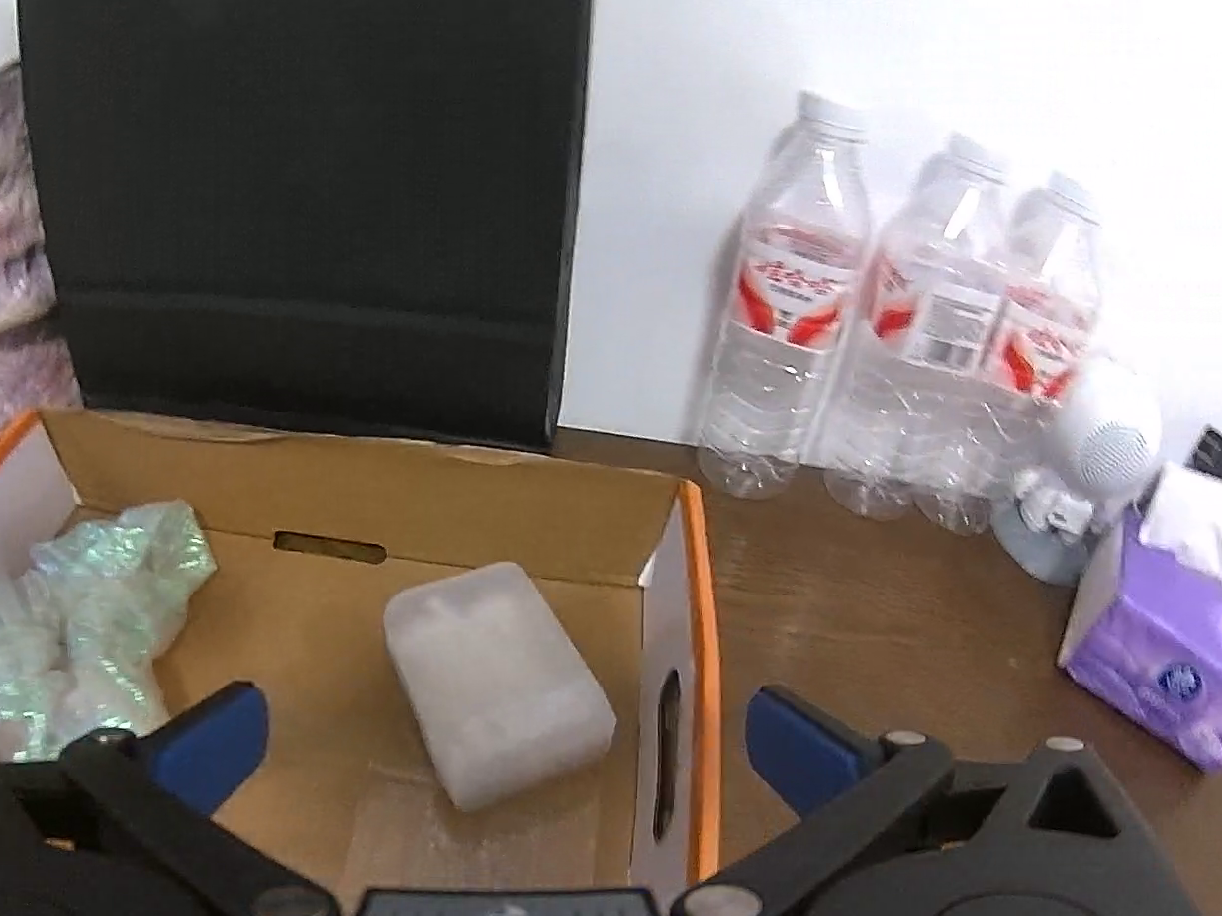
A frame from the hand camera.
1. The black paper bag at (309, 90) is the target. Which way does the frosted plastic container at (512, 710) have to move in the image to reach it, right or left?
left
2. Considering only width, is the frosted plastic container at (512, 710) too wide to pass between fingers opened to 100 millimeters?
nope
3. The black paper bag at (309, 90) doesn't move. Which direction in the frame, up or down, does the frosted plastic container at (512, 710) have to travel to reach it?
up
